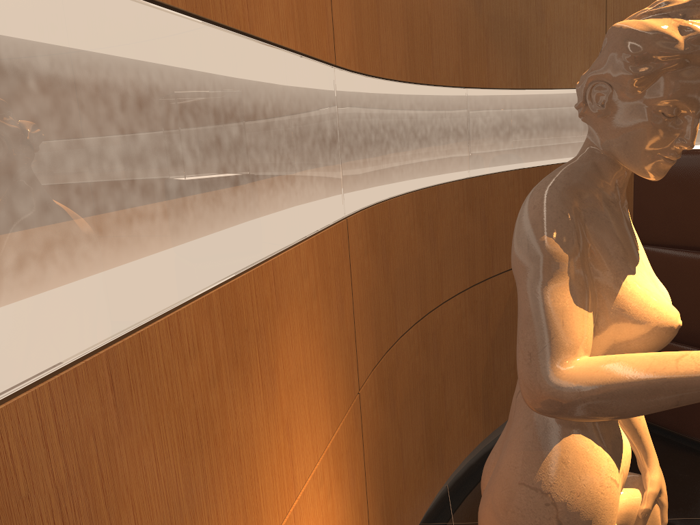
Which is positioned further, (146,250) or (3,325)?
(146,250)

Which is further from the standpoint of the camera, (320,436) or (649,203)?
(649,203)

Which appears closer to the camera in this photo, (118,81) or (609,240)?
(118,81)

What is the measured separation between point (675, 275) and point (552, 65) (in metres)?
1.27

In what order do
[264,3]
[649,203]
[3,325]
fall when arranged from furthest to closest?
[649,203]
[264,3]
[3,325]

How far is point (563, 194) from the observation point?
3.00ft

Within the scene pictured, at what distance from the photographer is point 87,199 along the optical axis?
2.18 ft

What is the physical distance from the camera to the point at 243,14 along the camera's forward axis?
1.05m

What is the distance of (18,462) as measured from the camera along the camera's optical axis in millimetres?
560

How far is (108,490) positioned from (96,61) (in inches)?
19.0

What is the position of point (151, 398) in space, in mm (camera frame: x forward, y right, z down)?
(766, -251, 172)

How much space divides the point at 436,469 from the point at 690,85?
2.13 meters

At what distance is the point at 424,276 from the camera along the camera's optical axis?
246 centimetres

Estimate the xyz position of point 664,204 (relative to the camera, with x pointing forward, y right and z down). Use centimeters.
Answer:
(302, 157, -29)

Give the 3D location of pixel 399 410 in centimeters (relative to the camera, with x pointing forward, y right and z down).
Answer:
(223, 18, 54)

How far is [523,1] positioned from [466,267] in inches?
54.7

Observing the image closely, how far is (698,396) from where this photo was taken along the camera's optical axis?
766mm

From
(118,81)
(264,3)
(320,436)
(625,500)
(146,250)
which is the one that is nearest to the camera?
(118,81)

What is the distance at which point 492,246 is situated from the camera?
9.94ft

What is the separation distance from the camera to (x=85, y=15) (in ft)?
2.19

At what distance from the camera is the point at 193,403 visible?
0.87m

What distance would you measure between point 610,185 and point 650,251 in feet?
8.00

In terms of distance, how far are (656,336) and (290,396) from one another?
0.69 meters
